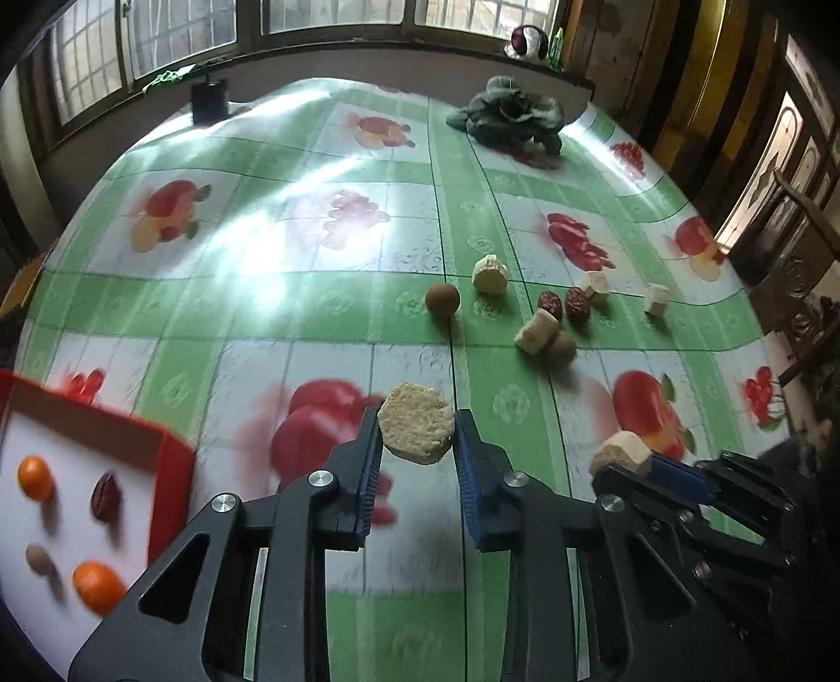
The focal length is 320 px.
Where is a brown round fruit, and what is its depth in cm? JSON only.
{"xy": [441, 297], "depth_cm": 19.3}
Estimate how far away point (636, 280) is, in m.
0.26
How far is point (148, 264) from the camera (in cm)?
20.9
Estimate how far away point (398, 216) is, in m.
0.27
